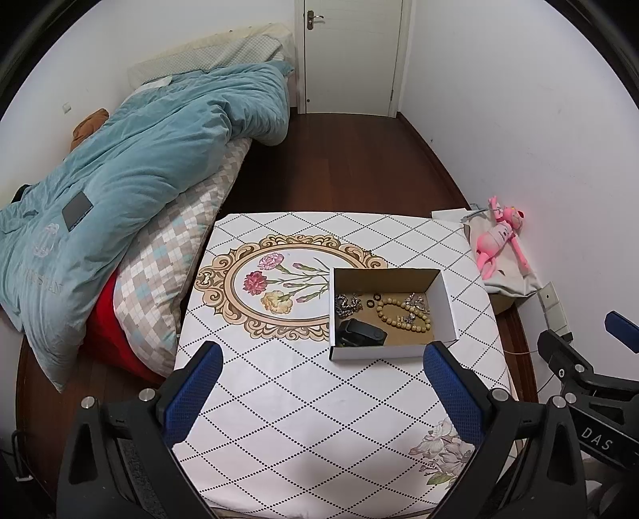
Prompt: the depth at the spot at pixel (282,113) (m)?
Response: In this image, the depth of the spot at pixel (282,113) is roughly 1.063m.

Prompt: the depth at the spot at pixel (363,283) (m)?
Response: In this image, the depth of the spot at pixel (363,283) is roughly 0.381m.

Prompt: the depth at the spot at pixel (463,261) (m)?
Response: In this image, the depth of the spot at pixel (463,261) is roughly 0.449m.

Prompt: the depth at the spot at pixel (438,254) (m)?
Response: In this image, the depth of the spot at pixel (438,254) is roughly 0.457m.

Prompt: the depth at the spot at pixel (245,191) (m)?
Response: In this image, the depth of the spot at pixel (245,191) is roughly 1.248m.

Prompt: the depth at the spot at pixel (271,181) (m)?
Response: In this image, the depth of the spot at pixel (271,181) is roughly 1.295m.

